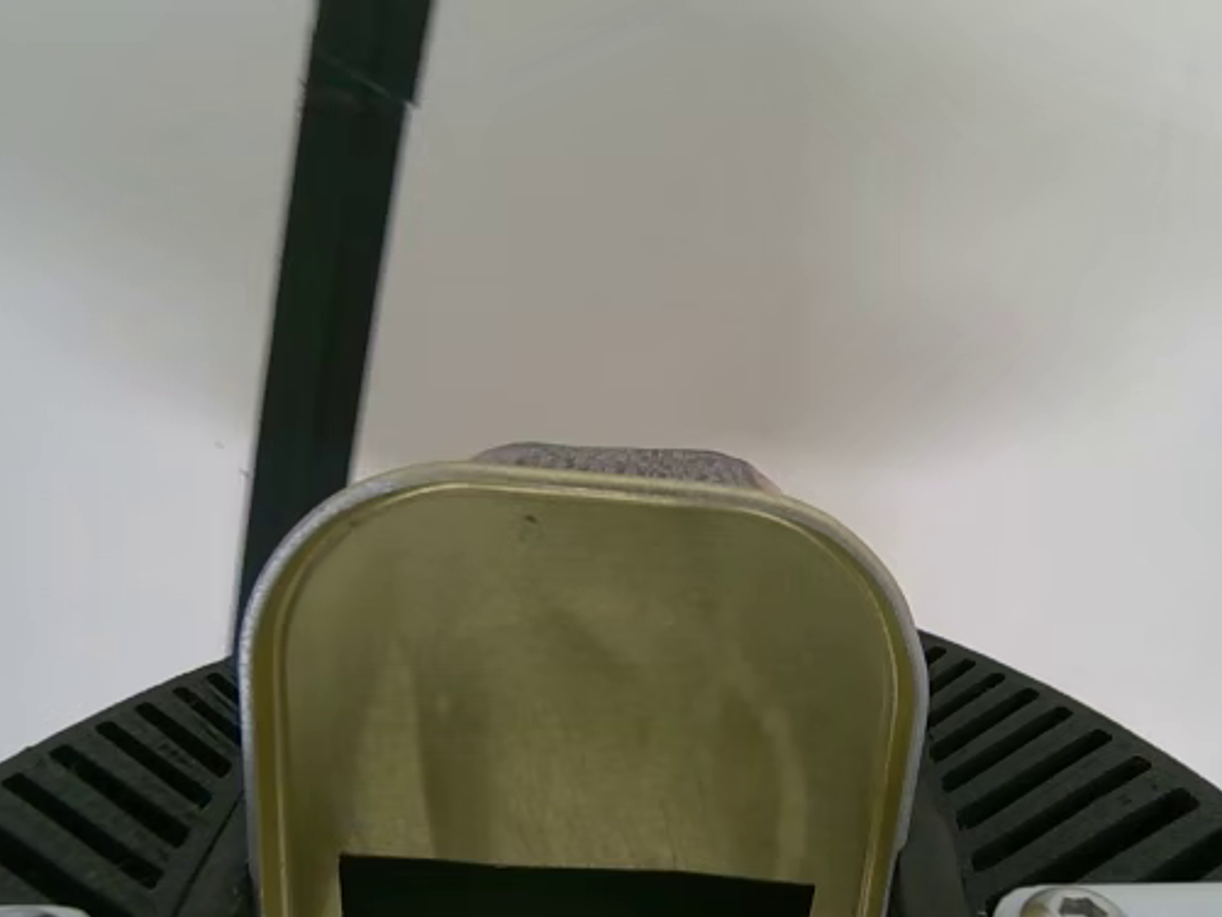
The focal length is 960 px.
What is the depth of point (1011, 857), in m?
0.077
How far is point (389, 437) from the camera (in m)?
0.179
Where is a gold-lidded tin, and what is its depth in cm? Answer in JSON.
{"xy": [520, 676], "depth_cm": 8.0}
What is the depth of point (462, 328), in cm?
17.6
